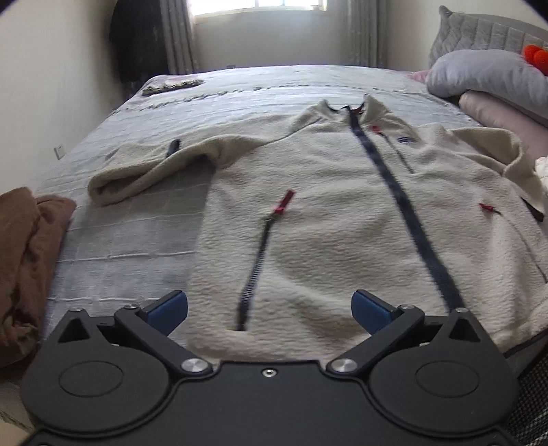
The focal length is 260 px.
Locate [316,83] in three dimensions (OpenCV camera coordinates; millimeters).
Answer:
(202, -623, 930)

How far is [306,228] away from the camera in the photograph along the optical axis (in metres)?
0.295

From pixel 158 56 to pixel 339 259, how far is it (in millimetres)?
2441

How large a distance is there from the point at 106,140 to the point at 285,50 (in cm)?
219.9

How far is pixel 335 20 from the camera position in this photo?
1.821 m

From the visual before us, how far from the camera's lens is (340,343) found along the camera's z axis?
7.68 inches

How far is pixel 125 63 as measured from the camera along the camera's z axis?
1612mm

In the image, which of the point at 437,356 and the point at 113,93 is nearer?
the point at 437,356

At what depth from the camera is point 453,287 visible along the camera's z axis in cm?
21.5

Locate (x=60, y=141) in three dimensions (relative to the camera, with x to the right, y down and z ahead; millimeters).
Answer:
(-1306, -565, 1120)

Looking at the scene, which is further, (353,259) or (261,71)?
(261,71)

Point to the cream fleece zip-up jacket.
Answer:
(325, 213)

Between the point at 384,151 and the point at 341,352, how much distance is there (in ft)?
1.287

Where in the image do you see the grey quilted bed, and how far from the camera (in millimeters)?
(130, 237), 321 millimeters

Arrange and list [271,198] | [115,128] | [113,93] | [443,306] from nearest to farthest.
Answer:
[443,306] → [271,198] → [115,128] → [113,93]

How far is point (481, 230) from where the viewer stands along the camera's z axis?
0.276m

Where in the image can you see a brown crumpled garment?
(24,261)

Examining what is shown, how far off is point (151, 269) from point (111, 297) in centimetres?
6.1

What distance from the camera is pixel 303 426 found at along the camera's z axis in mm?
41

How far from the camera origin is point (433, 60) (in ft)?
4.201
